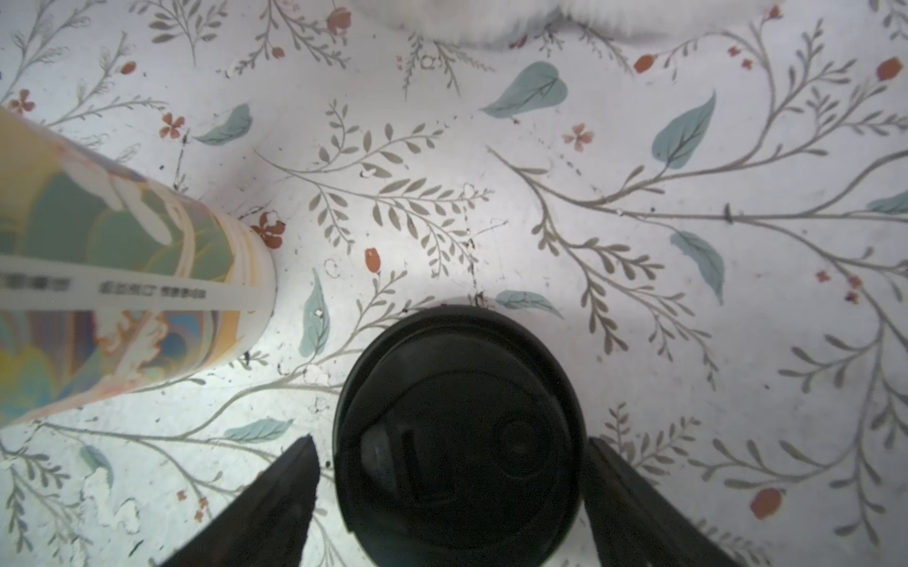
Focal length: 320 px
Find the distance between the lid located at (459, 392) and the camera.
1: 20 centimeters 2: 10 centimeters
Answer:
2
